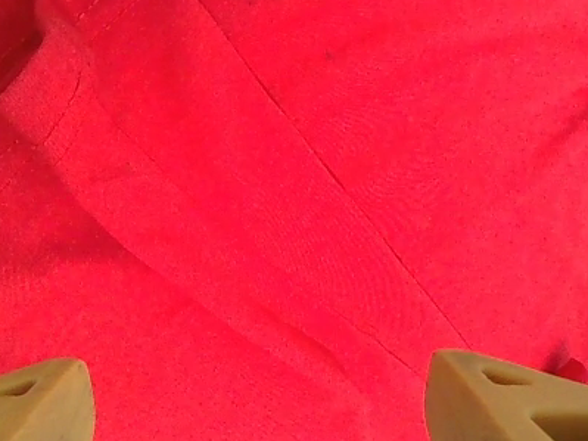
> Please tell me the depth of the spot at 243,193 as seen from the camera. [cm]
19.5 cm.
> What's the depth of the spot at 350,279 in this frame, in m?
0.249 m.
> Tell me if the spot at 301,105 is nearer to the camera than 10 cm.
No.
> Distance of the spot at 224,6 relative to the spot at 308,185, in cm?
7.4 cm.
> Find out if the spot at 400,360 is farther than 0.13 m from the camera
Yes.
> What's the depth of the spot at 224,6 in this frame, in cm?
17.0 cm.
